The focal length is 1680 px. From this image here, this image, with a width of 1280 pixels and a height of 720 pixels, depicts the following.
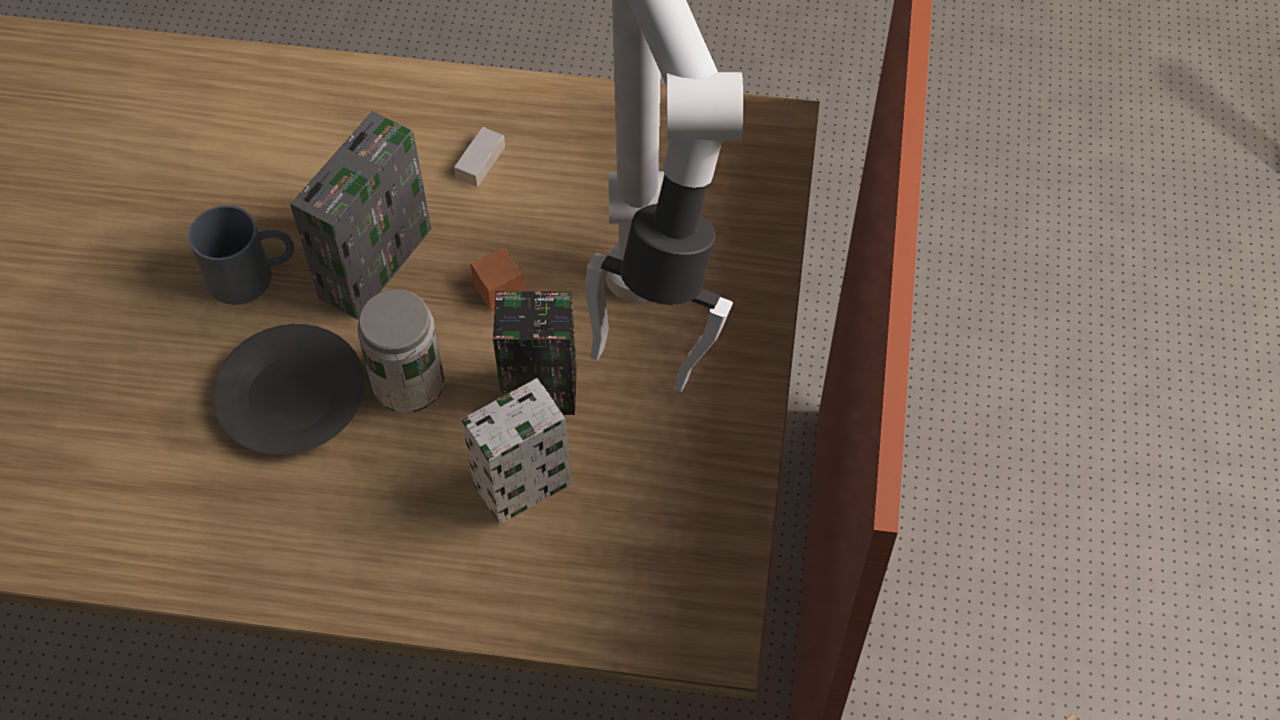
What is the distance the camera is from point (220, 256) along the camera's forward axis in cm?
207.3

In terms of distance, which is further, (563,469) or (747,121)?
(747,121)

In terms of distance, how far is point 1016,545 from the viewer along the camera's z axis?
2792 mm

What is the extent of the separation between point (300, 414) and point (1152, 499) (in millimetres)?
1543

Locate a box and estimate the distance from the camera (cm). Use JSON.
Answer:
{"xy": [536, 343], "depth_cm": 182.9}

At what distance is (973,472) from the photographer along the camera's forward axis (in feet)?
9.39

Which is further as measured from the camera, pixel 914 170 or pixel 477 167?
pixel 477 167

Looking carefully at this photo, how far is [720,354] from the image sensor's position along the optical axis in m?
2.01

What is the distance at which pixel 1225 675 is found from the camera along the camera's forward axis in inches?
105.32

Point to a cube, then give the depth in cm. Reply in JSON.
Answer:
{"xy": [496, 276], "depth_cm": 201.1}

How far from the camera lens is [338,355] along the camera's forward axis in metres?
1.99

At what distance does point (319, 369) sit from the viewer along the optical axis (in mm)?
1993

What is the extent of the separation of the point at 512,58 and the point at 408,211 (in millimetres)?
1383

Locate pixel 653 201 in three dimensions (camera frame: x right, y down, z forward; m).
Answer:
(0.015, -0.179, 1.895)

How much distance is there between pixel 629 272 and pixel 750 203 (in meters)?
0.59

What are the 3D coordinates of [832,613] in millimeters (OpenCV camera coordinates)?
(210, 277, 1838)

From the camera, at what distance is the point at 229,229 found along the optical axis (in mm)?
2040

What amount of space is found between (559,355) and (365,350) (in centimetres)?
21.7

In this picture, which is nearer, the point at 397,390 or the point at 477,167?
the point at 397,390
